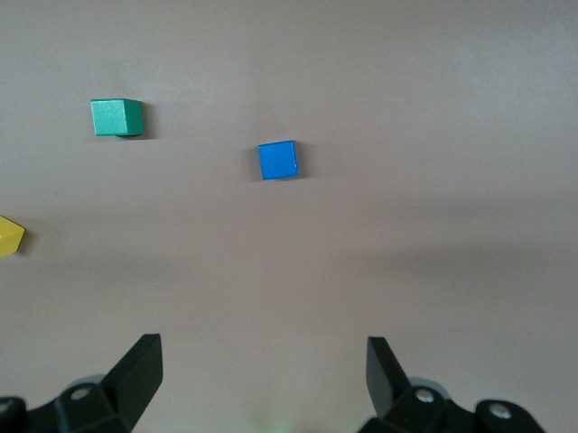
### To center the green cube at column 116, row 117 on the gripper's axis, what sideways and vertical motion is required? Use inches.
9.1 inches left, then 6.4 inches up

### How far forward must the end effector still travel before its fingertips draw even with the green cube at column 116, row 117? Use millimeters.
346 millimeters

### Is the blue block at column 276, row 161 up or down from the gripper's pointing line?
up

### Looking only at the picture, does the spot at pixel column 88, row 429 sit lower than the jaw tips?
yes

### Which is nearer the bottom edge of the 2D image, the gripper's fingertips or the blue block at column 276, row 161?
the gripper's fingertips

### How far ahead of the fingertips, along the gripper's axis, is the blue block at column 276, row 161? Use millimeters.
350 millimeters

